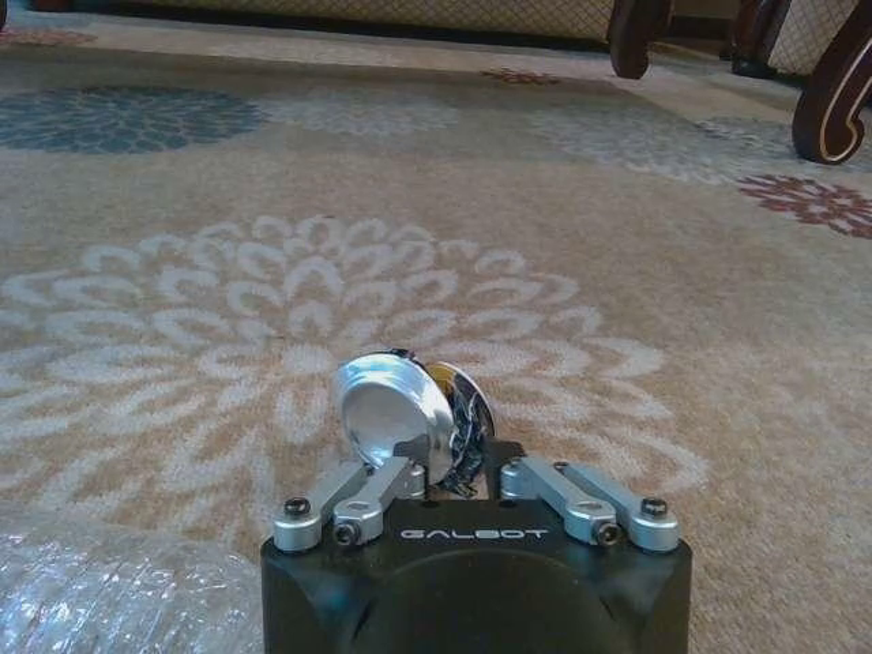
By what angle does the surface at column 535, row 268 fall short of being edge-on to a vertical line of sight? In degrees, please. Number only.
90
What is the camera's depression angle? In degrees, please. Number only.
34
